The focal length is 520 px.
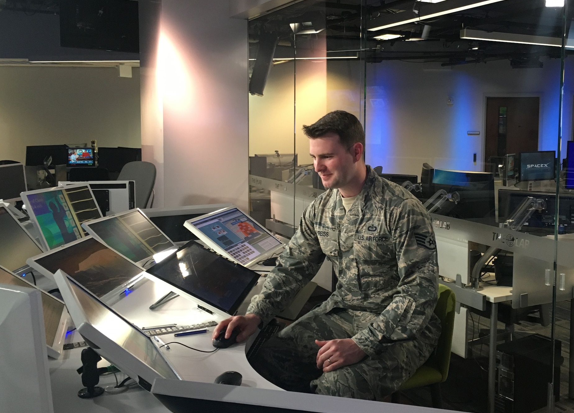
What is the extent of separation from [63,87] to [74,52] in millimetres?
1174

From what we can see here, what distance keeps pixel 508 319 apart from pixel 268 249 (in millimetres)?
1353

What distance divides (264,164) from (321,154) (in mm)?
2902

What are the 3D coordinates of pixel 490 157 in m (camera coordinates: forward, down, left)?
(3.12, -0.29, -1.20)

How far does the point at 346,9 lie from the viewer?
385cm

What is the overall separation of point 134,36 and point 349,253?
6748mm

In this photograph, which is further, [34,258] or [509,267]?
[509,267]

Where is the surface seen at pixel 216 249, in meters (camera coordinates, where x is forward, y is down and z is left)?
(2.65, 0.22, 0.36)

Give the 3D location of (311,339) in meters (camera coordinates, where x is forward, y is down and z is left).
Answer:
(2.07, 0.53, -0.10)

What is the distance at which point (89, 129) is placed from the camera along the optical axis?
1007 cm

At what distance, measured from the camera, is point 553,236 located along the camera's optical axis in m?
2.57

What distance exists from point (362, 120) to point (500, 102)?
3.63ft

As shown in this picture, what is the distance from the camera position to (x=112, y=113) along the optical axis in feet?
33.4

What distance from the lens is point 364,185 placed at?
7.09 ft

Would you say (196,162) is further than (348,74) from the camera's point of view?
Yes

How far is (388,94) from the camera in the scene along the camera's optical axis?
3994 millimetres

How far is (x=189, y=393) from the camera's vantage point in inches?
30.3

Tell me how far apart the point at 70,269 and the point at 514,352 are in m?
2.19

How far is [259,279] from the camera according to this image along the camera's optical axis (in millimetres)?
2608

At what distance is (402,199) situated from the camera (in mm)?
2055

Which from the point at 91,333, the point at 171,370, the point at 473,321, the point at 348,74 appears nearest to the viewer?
the point at 91,333

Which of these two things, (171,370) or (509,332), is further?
(509,332)

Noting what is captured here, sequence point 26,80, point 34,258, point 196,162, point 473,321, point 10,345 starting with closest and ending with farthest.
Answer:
point 10,345, point 34,258, point 473,321, point 196,162, point 26,80
